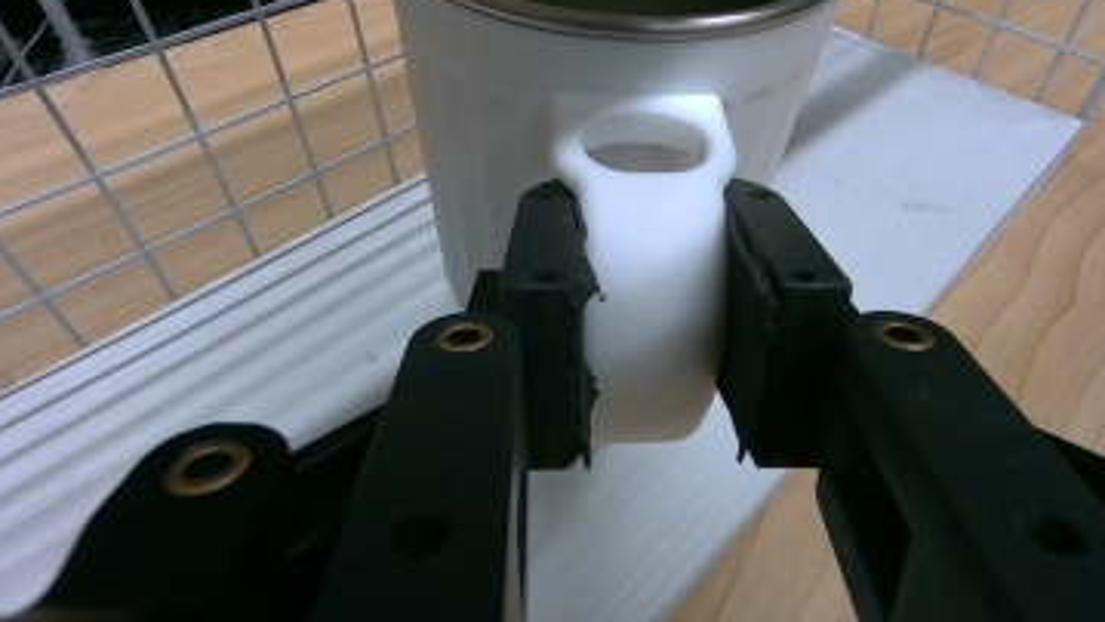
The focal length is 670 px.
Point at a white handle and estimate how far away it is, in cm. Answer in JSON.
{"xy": [641, 149], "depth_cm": 11.0}
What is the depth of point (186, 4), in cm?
156.7
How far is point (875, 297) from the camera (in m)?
0.192
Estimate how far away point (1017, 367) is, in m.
0.194
